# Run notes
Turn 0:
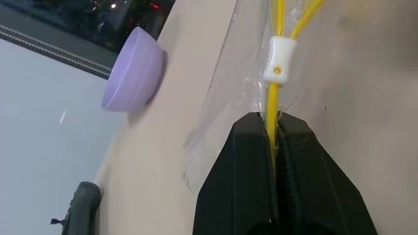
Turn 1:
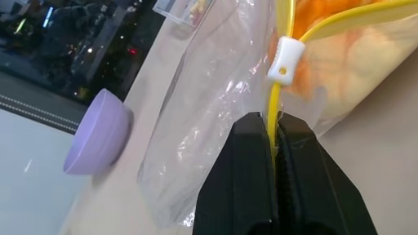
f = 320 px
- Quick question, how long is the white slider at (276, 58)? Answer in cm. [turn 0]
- In the real world, the longest dimension of the white slider at (276, 58) is about 1.2 cm.
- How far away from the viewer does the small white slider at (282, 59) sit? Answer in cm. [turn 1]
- The small white slider at (282, 59) has a depth from the camera of 8.1 cm.
